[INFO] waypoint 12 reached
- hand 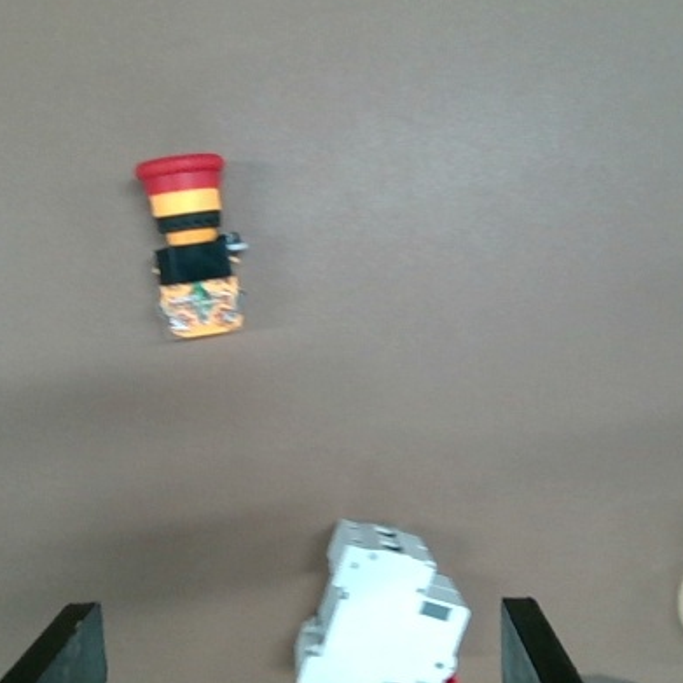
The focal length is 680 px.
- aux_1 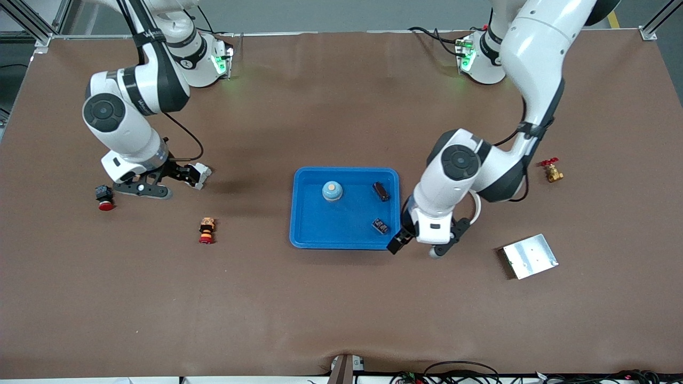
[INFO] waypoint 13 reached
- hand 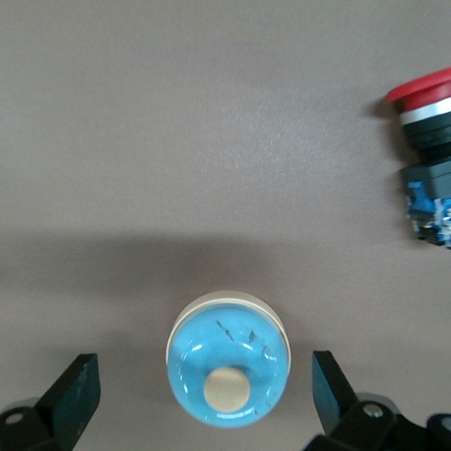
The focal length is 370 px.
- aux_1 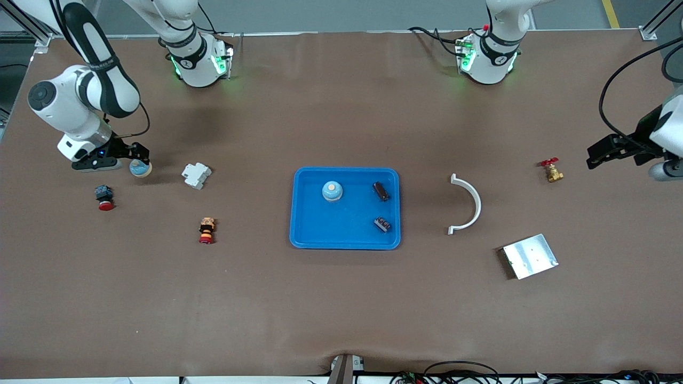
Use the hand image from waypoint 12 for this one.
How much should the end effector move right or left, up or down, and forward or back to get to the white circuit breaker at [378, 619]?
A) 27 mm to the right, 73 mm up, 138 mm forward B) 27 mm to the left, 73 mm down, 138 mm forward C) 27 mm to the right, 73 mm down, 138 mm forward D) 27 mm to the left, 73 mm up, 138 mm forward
C

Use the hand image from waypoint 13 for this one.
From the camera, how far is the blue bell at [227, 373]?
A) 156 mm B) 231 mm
A

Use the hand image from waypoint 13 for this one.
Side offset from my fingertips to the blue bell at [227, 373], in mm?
10 mm to the right

